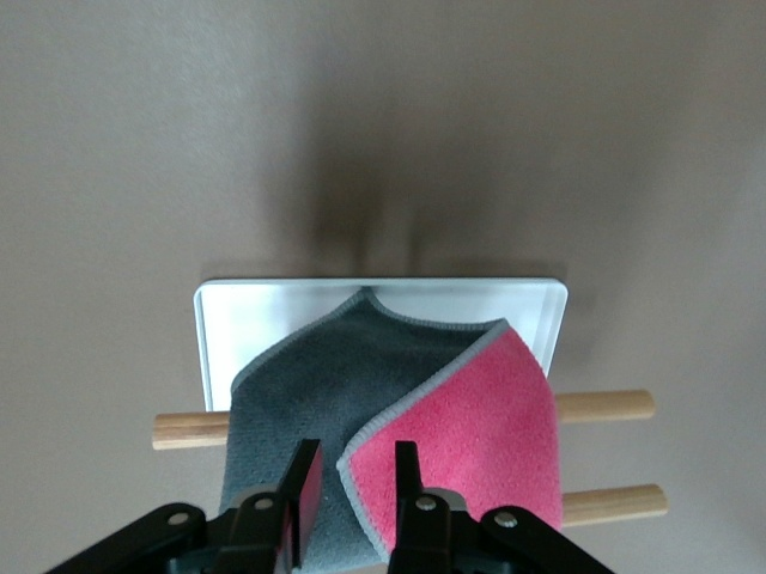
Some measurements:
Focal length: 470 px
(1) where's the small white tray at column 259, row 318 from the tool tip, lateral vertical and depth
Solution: Left: 2.8 in, up: 1.3 in and forward: 5.2 in.
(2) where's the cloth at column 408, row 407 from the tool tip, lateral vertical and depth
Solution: Right: 0.8 in, up: 0.4 in and forward: 1.5 in.
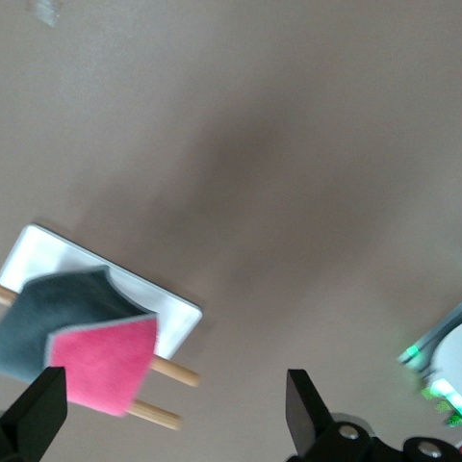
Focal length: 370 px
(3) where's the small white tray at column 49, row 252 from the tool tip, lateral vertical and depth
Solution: Left: 6.8 in, up: 0.6 in and forward: 11.2 in.
